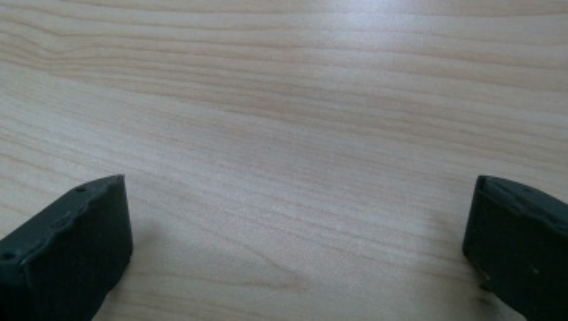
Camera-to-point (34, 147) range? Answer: 10.9 cm.
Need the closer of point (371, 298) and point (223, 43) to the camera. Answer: Point (371, 298).
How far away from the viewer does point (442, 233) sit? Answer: 10.2 cm.
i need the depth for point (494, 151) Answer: 11.6 cm.
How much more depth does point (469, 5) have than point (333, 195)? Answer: 4.2 cm.
